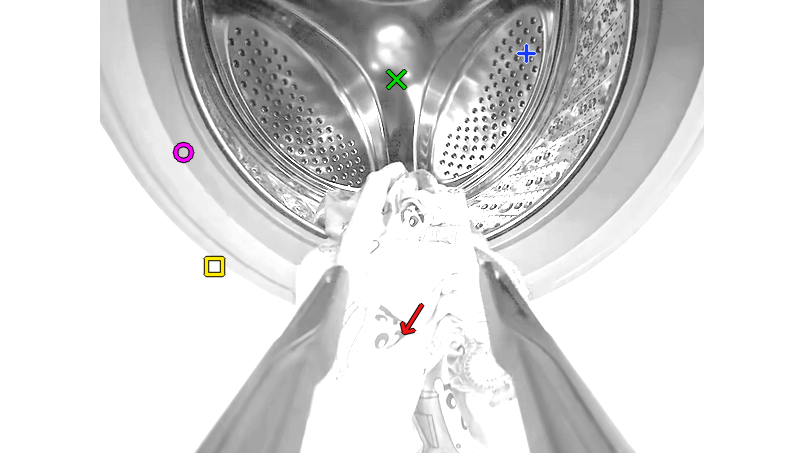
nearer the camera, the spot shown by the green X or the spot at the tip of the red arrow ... The spot at the tip of the red arrow
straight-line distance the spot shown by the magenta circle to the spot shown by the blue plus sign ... 0.429 m
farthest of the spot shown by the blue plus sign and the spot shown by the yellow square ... The spot shown by the blue plus sign
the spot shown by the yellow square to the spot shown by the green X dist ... 0.330 m
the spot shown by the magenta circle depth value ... 0.169 m
